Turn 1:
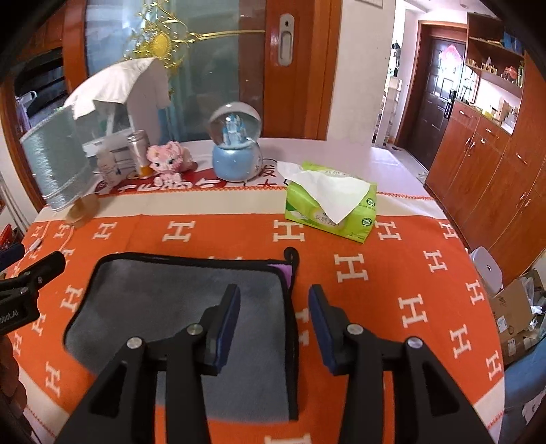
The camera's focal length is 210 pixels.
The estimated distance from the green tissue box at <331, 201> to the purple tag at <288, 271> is 10.6 centimeters.
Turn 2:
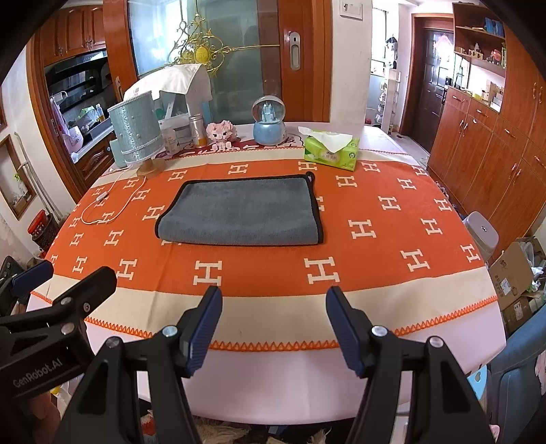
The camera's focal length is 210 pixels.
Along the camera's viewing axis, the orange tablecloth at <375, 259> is 31.1 centimeters out.
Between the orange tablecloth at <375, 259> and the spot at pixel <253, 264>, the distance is 19.7 centimeters.
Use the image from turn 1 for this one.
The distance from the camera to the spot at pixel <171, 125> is 55.3 centimeters.
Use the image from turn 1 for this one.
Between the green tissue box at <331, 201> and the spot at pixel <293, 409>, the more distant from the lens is the green tissue box at <331, 201>.
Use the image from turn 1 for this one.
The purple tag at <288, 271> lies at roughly 25.6 centimeters from the camera.
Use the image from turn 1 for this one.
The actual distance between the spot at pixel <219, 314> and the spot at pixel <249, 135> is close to 34.8 centimeters.
